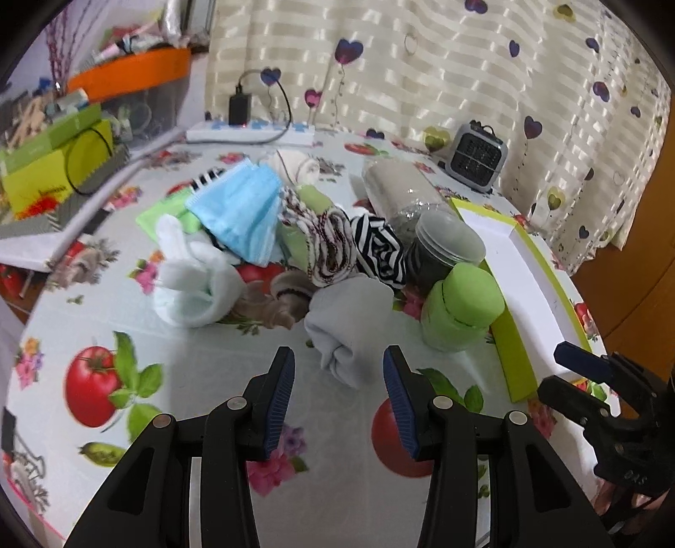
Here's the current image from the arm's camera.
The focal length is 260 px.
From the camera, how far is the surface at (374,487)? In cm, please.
Roughly 12.5 cm from the viewpoint.
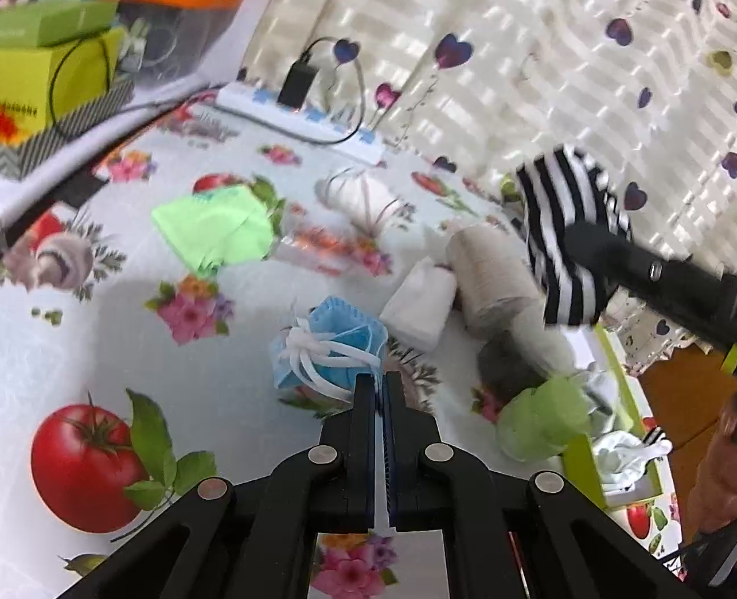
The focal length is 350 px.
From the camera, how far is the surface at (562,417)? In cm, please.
Roughly 20.7 cm from the viewpoint.
